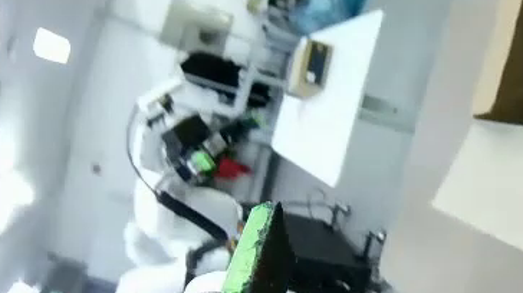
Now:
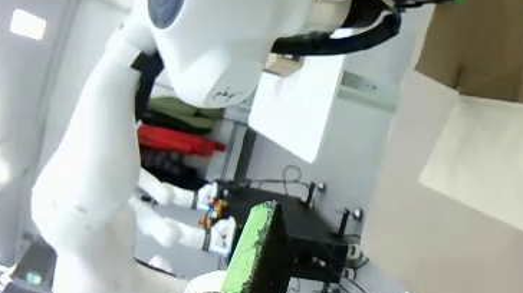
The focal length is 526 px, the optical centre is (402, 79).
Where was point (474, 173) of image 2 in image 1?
[489, 196]
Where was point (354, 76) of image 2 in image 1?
[374, 100]
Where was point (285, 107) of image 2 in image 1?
[307, 129]
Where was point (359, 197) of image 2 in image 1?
[382, 220]
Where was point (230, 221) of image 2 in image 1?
hidden
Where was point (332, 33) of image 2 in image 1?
moved
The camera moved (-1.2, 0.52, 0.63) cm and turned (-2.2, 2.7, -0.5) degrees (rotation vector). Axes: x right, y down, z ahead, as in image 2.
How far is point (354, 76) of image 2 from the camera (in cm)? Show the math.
Match in image 1: (374, 100)
Lens distortion: small
With the camera's turn undone = (374, 100) rotated by (2.2, -2.7, 0.5) degrees = (349, 79)
Disparity in x = 349 - 354 = -5 px, too small to triangulate
Depth ~ 172.8 cm
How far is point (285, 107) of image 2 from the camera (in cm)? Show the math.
Match in image 1: (307, 129)
Lens distortion: small
With the camera's turn undone = (307, 129) rotated by (2.2, -2.7, 0.5) degrees = (281, 108)
Disparity in x = 281 - 285 = -4 px, too small to triangulate
Depth ~ 190.0 cm
